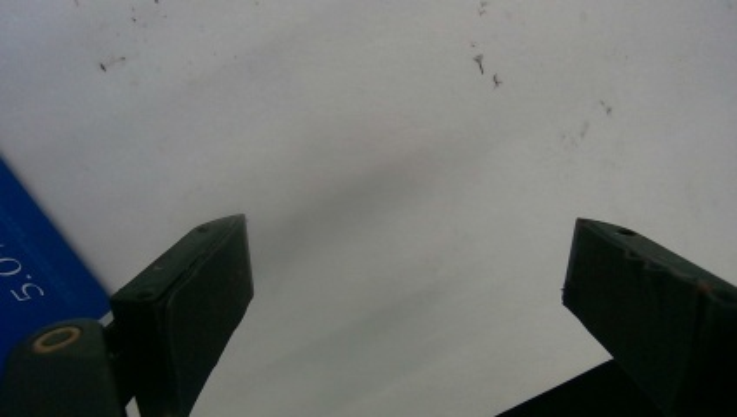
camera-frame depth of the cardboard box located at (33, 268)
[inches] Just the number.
5.1
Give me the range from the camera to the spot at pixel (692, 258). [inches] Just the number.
7.2
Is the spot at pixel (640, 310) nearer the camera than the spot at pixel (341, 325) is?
yes
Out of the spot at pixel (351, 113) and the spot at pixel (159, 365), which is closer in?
spot at pixel (159, 365)
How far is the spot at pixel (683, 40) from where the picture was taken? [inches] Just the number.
6.3
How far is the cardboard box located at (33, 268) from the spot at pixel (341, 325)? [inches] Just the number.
4.6
